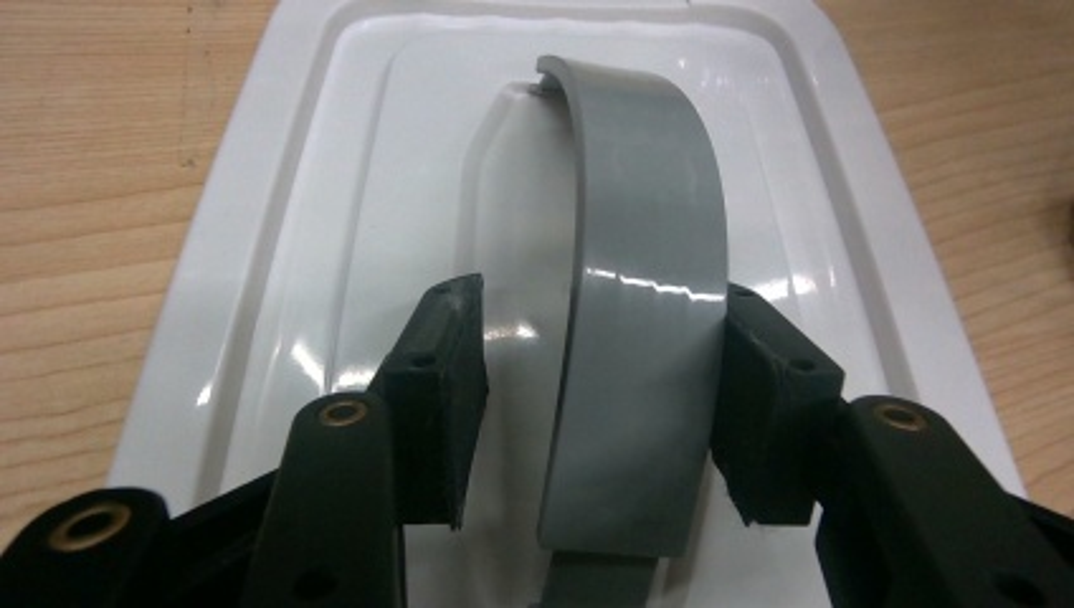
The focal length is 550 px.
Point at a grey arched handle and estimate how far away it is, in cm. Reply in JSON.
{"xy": [639, 378], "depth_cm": 8.1}
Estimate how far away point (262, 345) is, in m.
0.122
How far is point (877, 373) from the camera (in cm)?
12.6
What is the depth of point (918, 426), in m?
0.065
